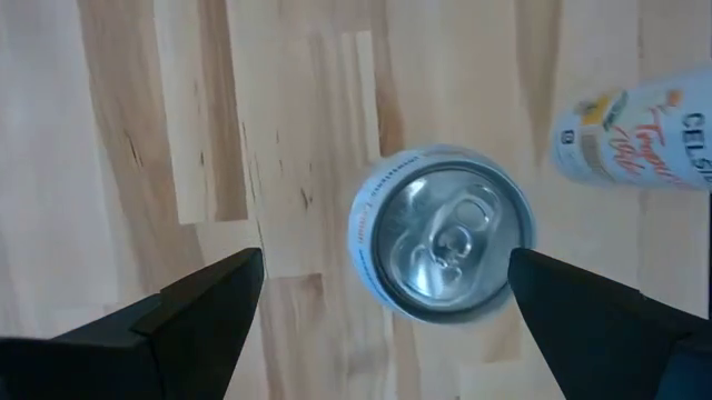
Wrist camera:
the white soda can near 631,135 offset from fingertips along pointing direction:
7.5 cm
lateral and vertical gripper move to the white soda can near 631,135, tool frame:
right 12.0 cm, up 2.8 cm
